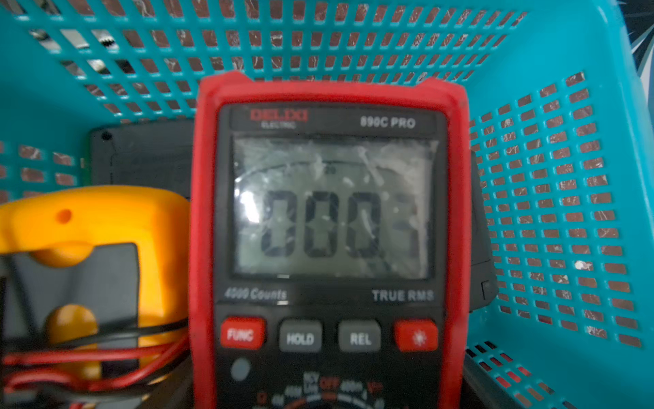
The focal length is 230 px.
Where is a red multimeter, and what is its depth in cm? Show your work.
Position in the image: (348, 164)
Endpoints: (190, 240), (470, 245)
Span in the image = √((470 - 190)² + (245 - 240)²) = 280 px
Real span ≈ 7.7 cm
Distance = focal length × real span / span in the image = 230 × 7.7 / 280 = 6.3 cm
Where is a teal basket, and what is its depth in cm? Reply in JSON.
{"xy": [103, 63], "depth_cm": 11.0}
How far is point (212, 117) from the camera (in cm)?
6.2
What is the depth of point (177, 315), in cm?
8.4
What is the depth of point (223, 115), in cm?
6.3
